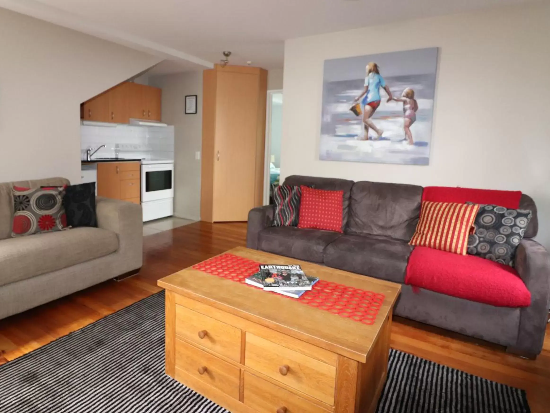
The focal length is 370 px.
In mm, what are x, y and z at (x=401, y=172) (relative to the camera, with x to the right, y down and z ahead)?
(1182, -316, 3521)

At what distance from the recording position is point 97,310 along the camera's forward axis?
104 inches

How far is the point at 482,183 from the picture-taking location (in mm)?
3208

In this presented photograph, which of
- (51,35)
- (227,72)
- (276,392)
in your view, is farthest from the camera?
(227,72)

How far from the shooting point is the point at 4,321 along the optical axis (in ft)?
7.83

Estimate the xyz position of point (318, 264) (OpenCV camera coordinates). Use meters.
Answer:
(0.33, 0.44, 2.82)

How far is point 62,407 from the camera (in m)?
1.66

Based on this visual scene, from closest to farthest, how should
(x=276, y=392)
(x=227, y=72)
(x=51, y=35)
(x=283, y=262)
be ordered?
(x=276, y=392) → (x=283, y=262) → (x=51, y=35) → (x=227, y=72)

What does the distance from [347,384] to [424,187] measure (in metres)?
2.23

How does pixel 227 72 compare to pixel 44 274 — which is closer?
pixel 44 274

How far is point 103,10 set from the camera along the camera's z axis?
10.4ft

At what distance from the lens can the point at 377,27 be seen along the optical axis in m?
3.51

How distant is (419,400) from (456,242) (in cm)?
122

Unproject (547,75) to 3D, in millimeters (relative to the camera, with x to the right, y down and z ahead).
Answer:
(2061, -997, 2909)

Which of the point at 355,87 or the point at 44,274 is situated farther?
the point at 355,87

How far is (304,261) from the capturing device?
9.17ft

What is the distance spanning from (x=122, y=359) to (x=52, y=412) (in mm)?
458

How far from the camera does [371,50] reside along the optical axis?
3.56 m

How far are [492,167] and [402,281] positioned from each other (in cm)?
139

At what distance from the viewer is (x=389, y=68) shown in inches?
137

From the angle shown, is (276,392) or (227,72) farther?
(227,72)

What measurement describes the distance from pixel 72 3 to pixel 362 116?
274cm

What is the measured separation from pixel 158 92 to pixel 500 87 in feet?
15.2
